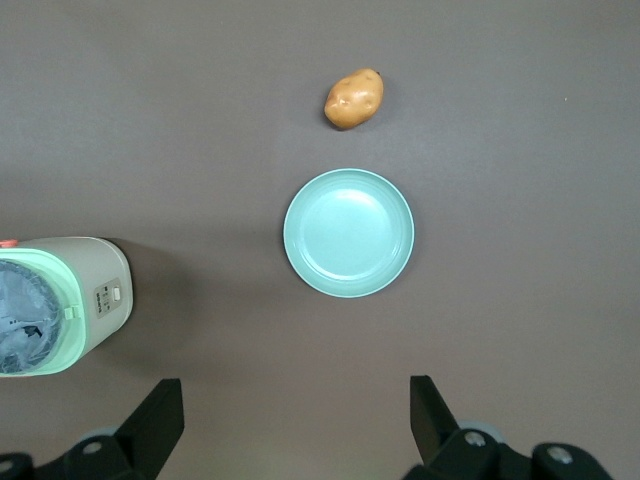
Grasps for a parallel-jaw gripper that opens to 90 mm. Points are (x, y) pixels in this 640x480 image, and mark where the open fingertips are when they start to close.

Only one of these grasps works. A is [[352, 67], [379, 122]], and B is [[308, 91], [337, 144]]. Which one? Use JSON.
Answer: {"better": "A", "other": "slips"}

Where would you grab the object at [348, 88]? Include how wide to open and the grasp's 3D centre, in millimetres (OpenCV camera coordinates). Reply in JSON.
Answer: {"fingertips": [[340, 74], [367, 127]], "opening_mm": 85, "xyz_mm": [43, -202, 557]}

